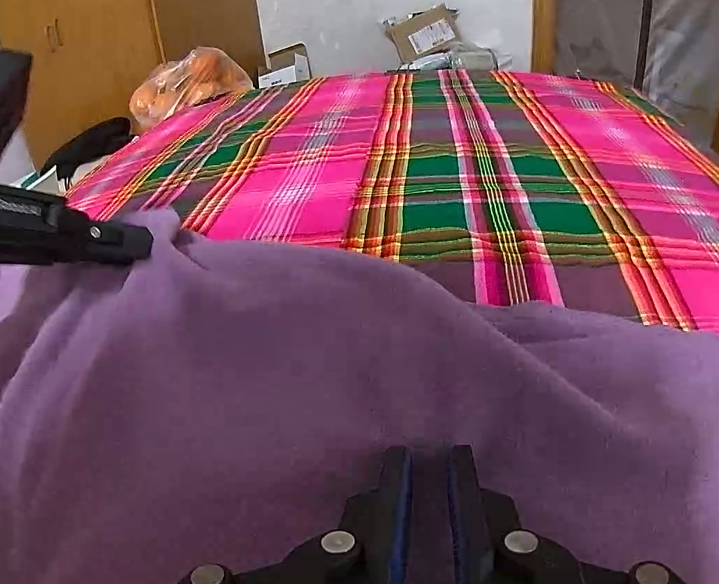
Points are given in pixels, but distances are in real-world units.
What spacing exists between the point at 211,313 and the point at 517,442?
4.93 inches

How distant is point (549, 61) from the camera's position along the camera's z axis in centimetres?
116.6

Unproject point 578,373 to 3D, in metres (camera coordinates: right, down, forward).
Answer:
(0.070, 0.025, 0.122)

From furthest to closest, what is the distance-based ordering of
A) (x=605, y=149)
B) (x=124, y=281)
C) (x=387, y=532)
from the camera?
1. (x=605, y=149)
2. (x=124, y=281)
3. (x=387, y=532)

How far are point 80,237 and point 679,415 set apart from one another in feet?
0.886

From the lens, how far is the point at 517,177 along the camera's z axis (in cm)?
26.8

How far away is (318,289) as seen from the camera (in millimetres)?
165

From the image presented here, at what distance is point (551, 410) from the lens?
11.1cm

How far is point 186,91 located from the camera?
80.0cm

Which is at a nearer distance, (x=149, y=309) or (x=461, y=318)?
(x=461, y=318)

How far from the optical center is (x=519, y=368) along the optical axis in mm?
122

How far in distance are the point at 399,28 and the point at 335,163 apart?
3.649 feet

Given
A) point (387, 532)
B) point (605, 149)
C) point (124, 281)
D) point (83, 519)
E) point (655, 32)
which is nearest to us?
point (387, 532)

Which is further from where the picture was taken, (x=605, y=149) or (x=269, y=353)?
(x=605, y=149)

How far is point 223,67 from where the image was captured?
0.821m

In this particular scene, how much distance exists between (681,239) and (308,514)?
242 millimetres

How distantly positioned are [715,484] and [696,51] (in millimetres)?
1888

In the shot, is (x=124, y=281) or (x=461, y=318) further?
(x=124, y=281)

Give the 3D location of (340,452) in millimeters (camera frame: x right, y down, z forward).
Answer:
(-6, 47, 119)

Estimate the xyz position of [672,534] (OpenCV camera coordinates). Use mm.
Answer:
(81, 63, 76)

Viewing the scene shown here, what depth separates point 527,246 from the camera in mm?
206

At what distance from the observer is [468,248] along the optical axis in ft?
0.693
